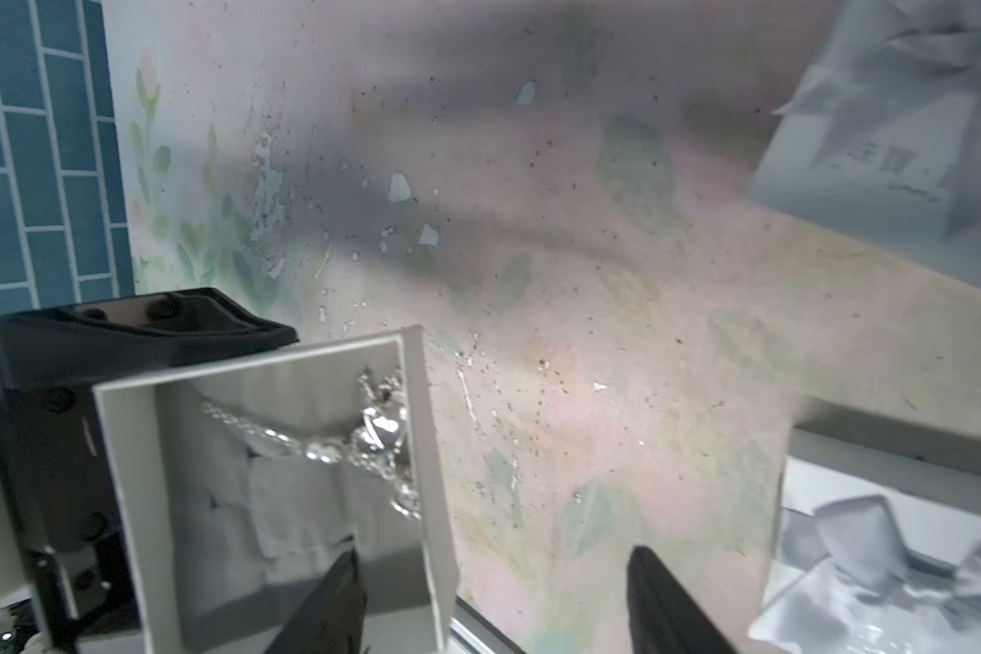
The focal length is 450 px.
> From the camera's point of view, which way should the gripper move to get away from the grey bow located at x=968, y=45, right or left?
left
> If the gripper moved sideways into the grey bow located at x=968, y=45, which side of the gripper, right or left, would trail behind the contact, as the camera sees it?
left
